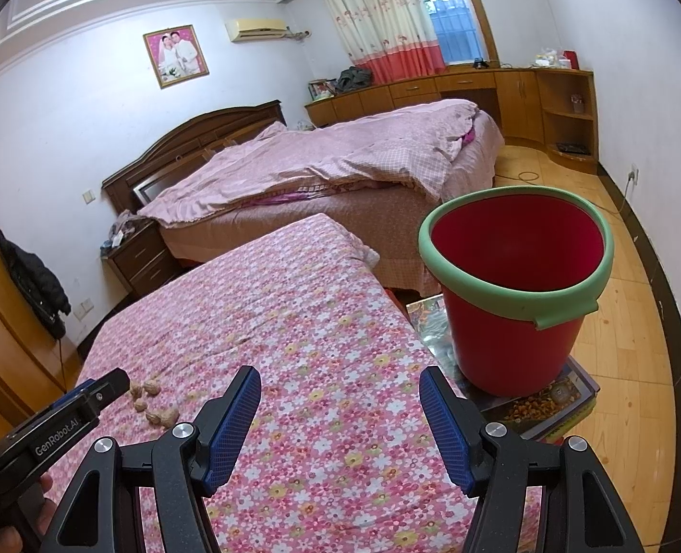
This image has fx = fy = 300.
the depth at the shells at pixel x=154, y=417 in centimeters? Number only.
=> 24
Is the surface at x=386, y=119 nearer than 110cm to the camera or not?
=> nope
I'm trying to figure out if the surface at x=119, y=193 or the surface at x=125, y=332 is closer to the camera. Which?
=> surface at x=125, y=332
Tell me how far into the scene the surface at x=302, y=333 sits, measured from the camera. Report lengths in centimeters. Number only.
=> 30
